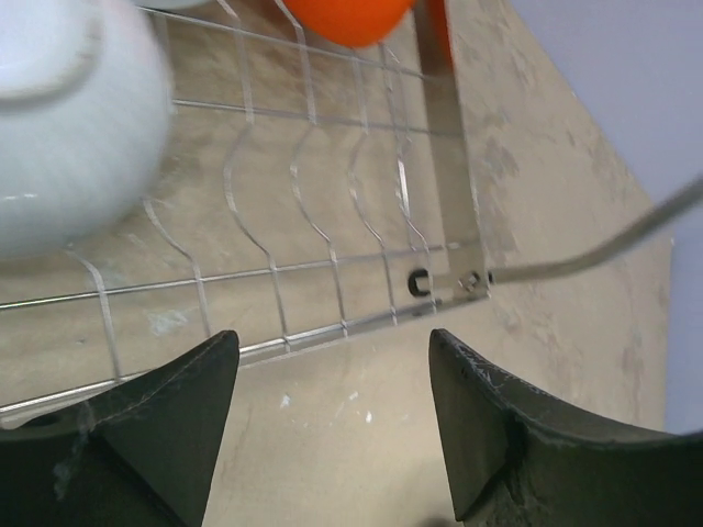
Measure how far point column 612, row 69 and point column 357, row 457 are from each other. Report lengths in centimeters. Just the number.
54.8
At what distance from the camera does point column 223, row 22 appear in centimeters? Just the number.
25.8
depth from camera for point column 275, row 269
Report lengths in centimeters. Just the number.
26.8
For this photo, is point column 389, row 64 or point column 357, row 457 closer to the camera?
point column 357, row 457
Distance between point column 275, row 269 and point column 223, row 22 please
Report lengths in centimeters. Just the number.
15.4
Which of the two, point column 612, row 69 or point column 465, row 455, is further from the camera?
point column 612, row 69
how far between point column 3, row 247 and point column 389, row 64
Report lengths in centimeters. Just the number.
30.5
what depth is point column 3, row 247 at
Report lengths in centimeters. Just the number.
12.5
